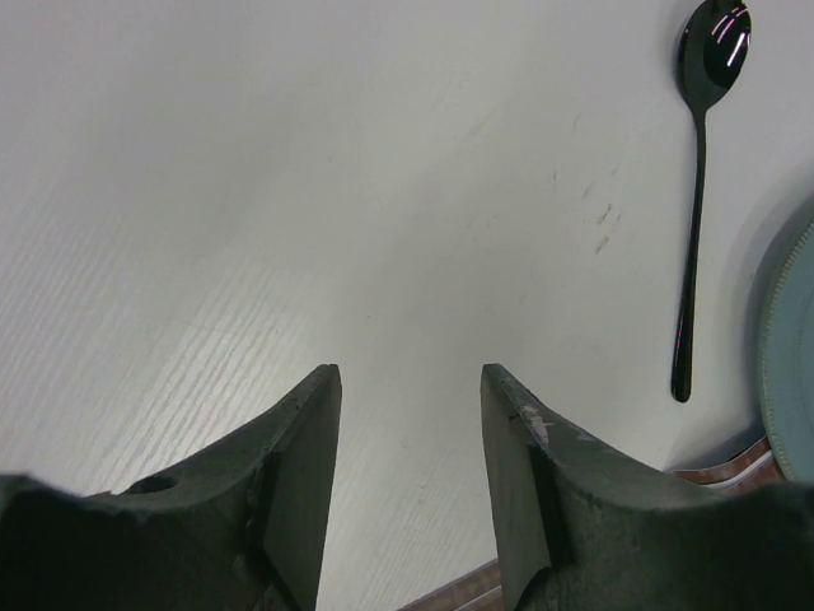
Question: Starting from the middle of the photo, should the arm slide left or right to avoid the slender black handle at column 683, row 337? Format: JSON
Answer: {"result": "left"}

Question: If you covered the half of the photo that does show the black spoon at column 712, row 47, which half would stay visible, left or right? Format: JSON
Answer: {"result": "left"}

Question: Suppose the right side of the image were blacked out. Would the slender black handle at column 683, row 337 be hidden? Format: JSON
Answer: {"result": "yes"}

Question: Which side edge of the frame is the black spoon at column 712, row 47 farthest from: right or left? Format: JSON
Answer: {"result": "left"}

Question: After rotating the image 180 degrees, would the black spoon at column 712, row 47 be shown lower than the slender black handle at column 683, row 337? Format: JSON
Answer: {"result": "yes"}

